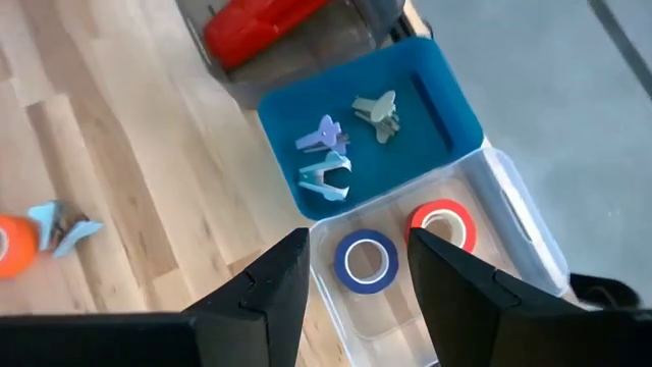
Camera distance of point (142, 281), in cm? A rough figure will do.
33cm.
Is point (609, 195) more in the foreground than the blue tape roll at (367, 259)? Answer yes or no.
No.
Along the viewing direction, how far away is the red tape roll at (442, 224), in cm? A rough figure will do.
32cm.
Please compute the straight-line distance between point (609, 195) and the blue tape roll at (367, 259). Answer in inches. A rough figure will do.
56in.
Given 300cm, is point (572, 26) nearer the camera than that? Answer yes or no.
Yes.
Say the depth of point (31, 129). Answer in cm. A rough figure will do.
35cm.
